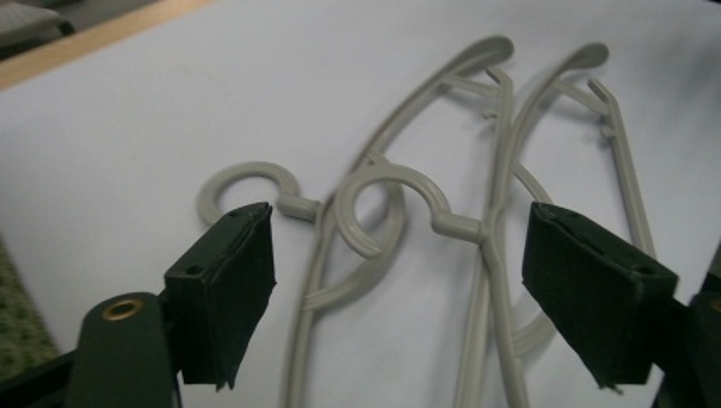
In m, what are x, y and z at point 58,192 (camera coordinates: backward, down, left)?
(-0.253, -0.007, 0.210)

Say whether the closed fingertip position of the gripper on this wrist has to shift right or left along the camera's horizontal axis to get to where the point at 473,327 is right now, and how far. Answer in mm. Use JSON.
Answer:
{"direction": "right", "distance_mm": 47}

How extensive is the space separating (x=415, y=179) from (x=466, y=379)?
0.351ft

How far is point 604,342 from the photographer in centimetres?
7.3

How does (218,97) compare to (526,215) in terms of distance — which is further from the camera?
(218,97)

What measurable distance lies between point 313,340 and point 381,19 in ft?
1.092

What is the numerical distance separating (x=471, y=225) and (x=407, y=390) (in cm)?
8.9

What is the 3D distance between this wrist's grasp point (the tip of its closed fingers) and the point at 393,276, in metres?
0.106

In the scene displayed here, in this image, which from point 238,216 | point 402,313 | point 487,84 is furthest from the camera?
point 487,84

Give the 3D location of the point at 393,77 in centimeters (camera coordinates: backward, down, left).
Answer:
(-32.6, -11.2, -2.9)

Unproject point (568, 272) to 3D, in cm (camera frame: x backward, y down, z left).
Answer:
(-8.3, 1.6, -4.7)

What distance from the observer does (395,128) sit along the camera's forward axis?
0.283 m

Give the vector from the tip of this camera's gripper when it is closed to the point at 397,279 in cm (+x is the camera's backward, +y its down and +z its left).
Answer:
(-9.9, 3.6, -1.1)

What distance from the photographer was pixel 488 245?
198 millimetres

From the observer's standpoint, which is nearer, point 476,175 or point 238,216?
point 238,216

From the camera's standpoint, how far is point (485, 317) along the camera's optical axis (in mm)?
185

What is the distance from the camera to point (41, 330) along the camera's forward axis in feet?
0.623

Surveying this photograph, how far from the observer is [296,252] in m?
0.224

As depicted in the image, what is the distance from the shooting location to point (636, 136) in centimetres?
27.6

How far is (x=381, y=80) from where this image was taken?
1.064ft

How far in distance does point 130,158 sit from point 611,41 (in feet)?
1.438

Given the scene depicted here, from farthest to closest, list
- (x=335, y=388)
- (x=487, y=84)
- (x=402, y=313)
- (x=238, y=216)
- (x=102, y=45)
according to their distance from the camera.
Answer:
(x=102, y=45), (x=487, y=84), (x=402, y=313), (x=335, y=388), (x=238, y=216)

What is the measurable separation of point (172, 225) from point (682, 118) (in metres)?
0.385

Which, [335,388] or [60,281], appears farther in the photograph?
[60,281]

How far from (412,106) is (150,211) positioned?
20.4 centimetres

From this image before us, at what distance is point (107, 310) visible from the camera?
2.57 inches

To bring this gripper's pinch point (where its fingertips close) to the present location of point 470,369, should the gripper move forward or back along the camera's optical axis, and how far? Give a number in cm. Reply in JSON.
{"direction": "forward", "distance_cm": 6.5}
